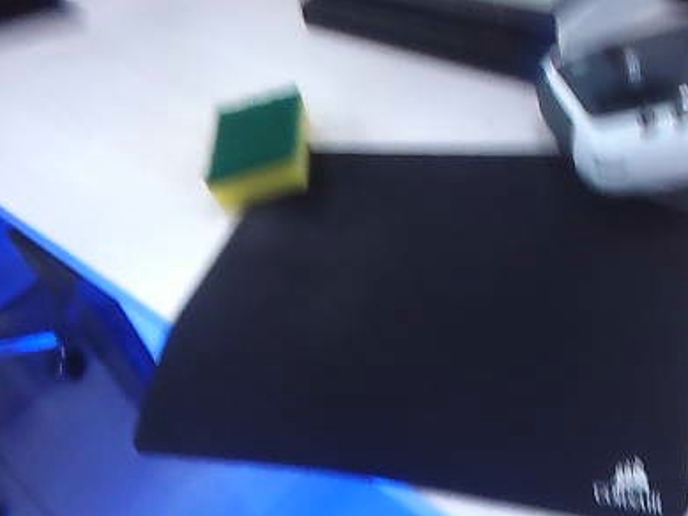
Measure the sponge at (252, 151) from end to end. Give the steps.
True span ~ 7.3 cm
Endpoints: (210, 164), (305, 137)
Span in pixels = sqrt((305 - 210)**2 + (164 - 137)**2) = 99 px
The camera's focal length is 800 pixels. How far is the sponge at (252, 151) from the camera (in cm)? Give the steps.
Depth = focal length * true span / span in pixels = 800 * 7.3 / 99 = 59.0 cm
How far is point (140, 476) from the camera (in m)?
1.42
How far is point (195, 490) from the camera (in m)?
1.37
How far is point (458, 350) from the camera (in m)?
0.44
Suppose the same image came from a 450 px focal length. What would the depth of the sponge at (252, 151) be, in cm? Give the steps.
Depth = focal length * true span / span in pixels = 450 * 7.3 / 99 = 33.2 cm
